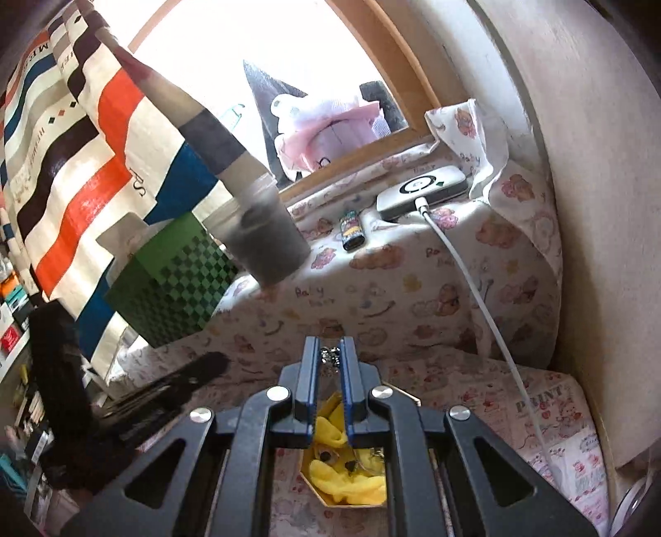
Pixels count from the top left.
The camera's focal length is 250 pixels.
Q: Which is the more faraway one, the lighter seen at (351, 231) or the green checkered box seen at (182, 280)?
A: The green checkered box
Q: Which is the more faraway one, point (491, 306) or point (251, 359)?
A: Point (251, 359)
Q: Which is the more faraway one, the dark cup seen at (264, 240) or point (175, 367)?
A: Point (175, 367)
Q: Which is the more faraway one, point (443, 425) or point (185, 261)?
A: Point (185, 261)
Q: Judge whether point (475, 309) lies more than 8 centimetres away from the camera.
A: Yes
